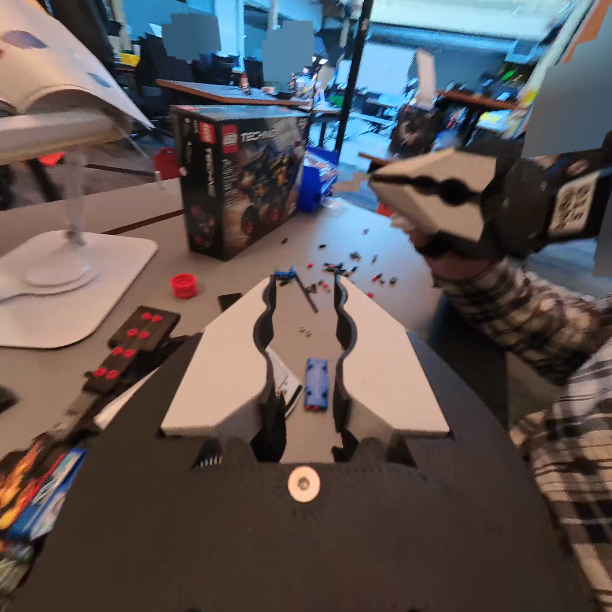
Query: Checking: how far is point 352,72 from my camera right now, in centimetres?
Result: Roughly 125.8 cm from the viewpoint.
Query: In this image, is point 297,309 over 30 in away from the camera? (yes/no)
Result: no
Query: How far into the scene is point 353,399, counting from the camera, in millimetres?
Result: It's about 69 mm away.
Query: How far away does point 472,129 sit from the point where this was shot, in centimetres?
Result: Its depth is about 227.0 cm.
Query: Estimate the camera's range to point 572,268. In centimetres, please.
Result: Roughly 234.4 cm from the viewpoint.
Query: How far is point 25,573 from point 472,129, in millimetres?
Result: They're about 3177 mm apart.
